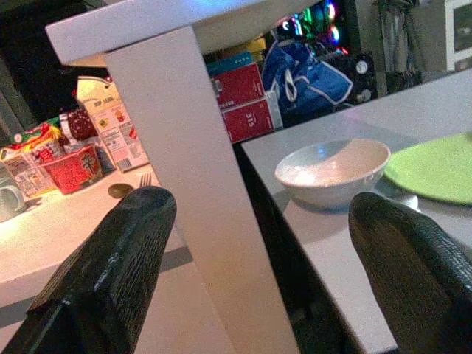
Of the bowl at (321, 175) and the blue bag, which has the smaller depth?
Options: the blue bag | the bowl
the bowl
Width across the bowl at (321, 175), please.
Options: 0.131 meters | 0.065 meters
0.131 meters
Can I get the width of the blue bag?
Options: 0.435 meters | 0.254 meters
0.254 meters
